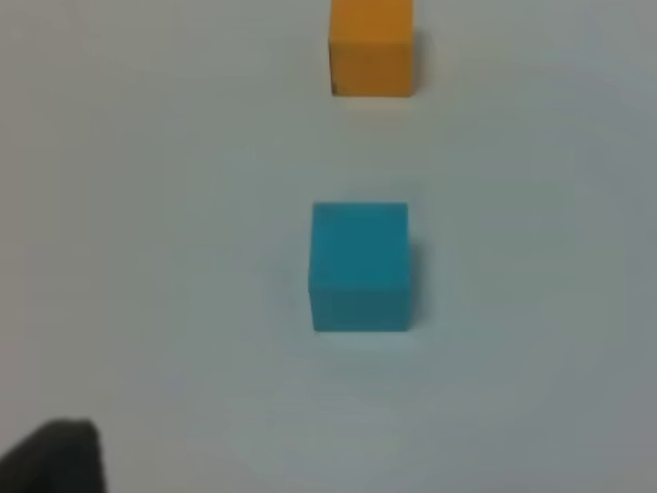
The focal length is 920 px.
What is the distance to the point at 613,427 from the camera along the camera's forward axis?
37.8cm

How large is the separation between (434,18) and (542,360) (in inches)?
8.60

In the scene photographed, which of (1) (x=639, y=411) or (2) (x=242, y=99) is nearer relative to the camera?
(1) (x=639, y=411)

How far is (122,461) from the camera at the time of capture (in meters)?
0.38

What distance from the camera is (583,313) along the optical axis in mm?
408

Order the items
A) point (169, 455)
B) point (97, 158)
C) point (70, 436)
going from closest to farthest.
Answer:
point (70, 436)
point (169, 455)
point (97, 158)

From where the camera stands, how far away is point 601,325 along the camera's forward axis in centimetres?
40.4

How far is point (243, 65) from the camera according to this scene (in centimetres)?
50.1

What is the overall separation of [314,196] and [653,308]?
166 millimetres

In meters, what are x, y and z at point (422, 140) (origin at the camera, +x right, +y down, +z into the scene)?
(0.048, -0.054, 0.468)

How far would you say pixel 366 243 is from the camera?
381 millimetres

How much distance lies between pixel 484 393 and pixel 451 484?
0.04 m

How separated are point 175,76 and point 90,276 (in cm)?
12.8

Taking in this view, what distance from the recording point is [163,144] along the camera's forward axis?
0.47 m

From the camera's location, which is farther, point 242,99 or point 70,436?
point 242,99

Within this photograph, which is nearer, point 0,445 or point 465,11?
point 0,445

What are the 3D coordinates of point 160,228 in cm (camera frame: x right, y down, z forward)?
(-7.9, -0.9, 44.2)

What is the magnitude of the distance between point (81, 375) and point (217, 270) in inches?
2.90

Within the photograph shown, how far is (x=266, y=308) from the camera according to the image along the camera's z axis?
0.41m

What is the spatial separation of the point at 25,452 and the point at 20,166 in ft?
1.25

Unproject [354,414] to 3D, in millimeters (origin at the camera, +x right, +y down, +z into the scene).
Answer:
(11, 70, 385)

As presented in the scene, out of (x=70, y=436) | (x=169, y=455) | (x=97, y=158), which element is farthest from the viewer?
(x=97, y=158)

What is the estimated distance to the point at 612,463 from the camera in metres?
0.37
